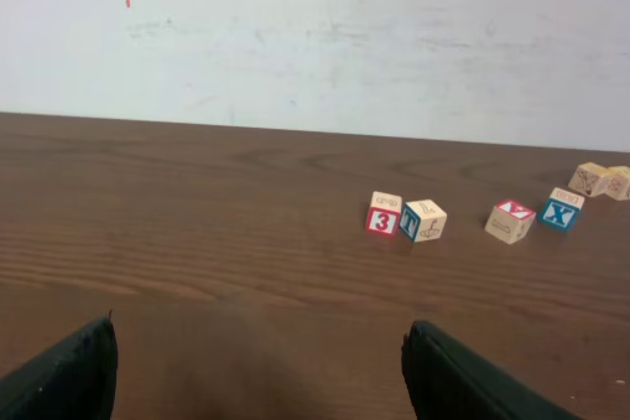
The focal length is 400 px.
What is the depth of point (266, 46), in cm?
54.3
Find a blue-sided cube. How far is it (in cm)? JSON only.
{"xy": [562, 207], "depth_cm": 41.5}
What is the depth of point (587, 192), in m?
0.48
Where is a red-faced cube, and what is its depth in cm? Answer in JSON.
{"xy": [510, 222], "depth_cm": 39.3}
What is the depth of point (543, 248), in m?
0.40
